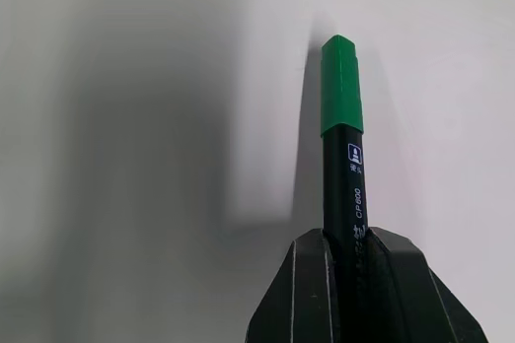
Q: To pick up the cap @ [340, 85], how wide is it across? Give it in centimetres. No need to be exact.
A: 1
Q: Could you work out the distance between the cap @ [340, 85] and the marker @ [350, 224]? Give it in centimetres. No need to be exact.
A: 4
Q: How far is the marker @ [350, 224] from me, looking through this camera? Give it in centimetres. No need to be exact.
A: 9
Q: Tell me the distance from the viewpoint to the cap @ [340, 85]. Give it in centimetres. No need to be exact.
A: 11
